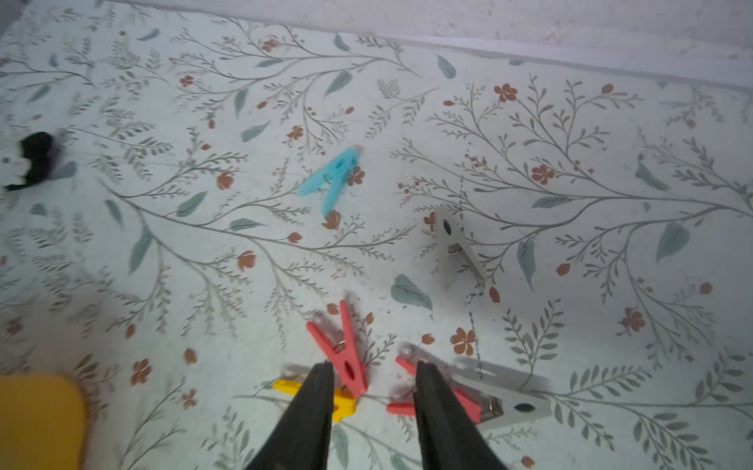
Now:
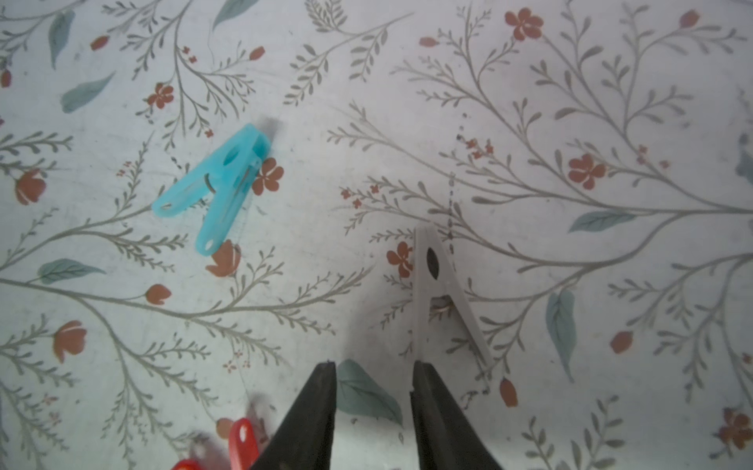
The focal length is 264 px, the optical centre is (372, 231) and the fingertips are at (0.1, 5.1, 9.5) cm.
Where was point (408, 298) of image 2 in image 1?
[435, 242]
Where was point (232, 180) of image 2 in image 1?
[340, 177]
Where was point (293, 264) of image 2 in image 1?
[370, 223]
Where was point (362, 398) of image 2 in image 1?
[409, 295]
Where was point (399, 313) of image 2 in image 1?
[430, 250]
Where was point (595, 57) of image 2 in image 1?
[549, 110]
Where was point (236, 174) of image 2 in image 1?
[342, 173]
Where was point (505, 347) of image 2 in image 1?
[492, 270]
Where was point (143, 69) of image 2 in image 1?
[286, 119]
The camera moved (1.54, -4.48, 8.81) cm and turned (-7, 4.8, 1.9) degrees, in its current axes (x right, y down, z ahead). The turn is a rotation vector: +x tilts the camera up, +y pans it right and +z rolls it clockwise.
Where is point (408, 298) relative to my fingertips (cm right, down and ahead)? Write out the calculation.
Match in image 1: (435, 242)
Lens distortion: small
With the camera's turn undone = (435, 242) rotated by (7, -4.8, -1.9) degrees = (412, 208)
Parallax in y = 208 - 298 = -90 px
Pixels from centre = 208 - 231 = -23 px
Depth = (focal length * move down - pixels from centre * move ahead) / parallax = (264 * (-4.48) - (-23) * 8.81) / (-90) = (-1182.72 - (-202.63)) / (-90) = -980.09 / (-90) = 10.9 cm
Right of the camera ≈ 1.5 cm
Down from the camera ≈ 2.6 cm
Offset = (right, down, depth) - fingertips = (1.5, 2.6, 10.9) - (0.1, 5.1, 9.5) = (1.4, -2.5, 1.4) cm
Between the fingers? no
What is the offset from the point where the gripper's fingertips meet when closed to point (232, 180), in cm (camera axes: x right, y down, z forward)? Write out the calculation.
Match in image 1: (340, 177)
Lens distortion: small
With the camera's turn undone = (340, 177) rotated by (7, -4.8, -1.9) degrees = (313, 143)
Parallax in x = 313 - 232 = 81 px
Pixels from centre = 313 - 372 = -59 px
Depth = (focal length * move right - pixels from centre * move ahead) / parallax = (264 * 1.54 - (-59) * 8.81) / 81 = (406.56 - (-519.79)) / 81 = 926.35 / 81 = 11.4 cm
Right of the camera ≈ -6.0 cm
Down from the camera ≈ -2.0 cm
Offset = (right, down, depth) - fingertips = (-6.0, -2.0, 11.4) - (0.1, 5.1, 9.5) = (-6.1, -7.1, 1.9) cm
Between the fingers? no
